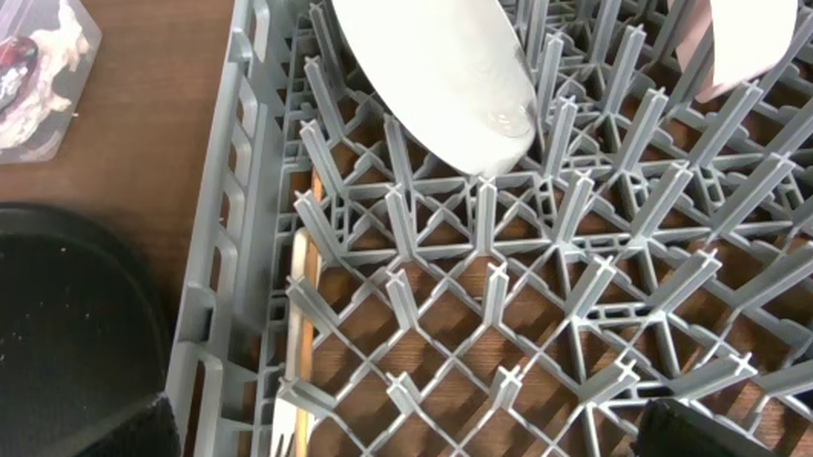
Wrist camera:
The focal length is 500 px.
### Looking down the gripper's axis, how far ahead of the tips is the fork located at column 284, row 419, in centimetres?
16.3

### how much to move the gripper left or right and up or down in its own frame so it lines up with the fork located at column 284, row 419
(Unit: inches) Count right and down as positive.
[-3.1, 6.3]

